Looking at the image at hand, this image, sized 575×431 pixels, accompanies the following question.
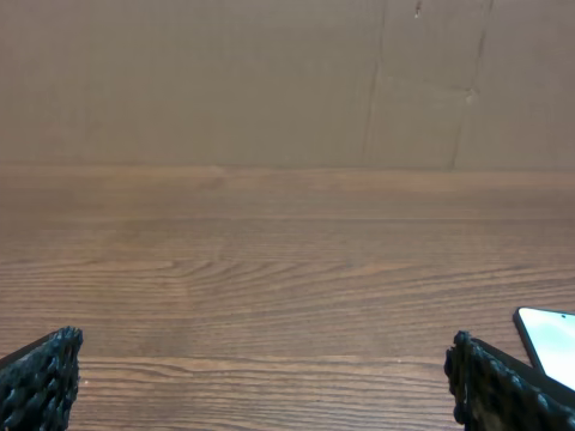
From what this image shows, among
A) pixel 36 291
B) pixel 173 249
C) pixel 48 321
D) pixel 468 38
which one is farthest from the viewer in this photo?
pixel 468 38

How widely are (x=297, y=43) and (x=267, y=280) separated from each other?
0.344 metres

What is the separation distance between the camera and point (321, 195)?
0.536 metres

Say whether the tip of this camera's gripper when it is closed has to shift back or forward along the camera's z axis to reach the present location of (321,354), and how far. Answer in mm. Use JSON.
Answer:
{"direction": "forward", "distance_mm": 210}

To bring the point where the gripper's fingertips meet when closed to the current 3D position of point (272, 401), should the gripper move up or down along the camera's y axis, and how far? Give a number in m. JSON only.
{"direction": "down", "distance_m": 0.095}

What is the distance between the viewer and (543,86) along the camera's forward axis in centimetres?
58.5

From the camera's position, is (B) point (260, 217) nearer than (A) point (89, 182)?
Yes

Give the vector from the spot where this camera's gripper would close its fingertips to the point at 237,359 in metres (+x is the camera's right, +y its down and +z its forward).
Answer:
(-0.033, 0.077, 0.201)

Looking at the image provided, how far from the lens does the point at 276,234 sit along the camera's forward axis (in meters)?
0.451

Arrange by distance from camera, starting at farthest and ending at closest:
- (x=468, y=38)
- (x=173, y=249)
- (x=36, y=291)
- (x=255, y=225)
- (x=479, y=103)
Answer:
(x=479, y=103) → (x=468, y=38) → (x=255, y=225) → (x=173, y=249) → (x=36, y=291)

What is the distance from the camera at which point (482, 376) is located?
0.087 meters

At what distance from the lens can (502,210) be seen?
52.1 centimetres

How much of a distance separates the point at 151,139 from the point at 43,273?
0.925ft

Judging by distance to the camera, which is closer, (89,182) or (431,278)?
(431,278)

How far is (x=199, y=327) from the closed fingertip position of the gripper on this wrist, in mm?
246

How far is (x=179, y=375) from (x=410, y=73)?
500mm

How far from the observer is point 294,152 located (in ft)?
2.016

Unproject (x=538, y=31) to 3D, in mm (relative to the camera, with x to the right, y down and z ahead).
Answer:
(347, -254, 549)

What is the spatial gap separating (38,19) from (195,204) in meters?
0.330

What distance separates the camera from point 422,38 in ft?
1.792

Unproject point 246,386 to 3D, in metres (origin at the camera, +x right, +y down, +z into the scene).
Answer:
(-0.030, 0.123, 0.277)

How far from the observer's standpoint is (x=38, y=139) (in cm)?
58.3

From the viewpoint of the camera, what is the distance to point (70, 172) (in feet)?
1.885

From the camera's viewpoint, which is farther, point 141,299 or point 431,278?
point 431,278

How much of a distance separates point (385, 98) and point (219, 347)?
438 mm

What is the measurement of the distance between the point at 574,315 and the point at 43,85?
0.691 meters

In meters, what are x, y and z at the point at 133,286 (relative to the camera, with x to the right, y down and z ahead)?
(-0.147, 0.068, 0.363)
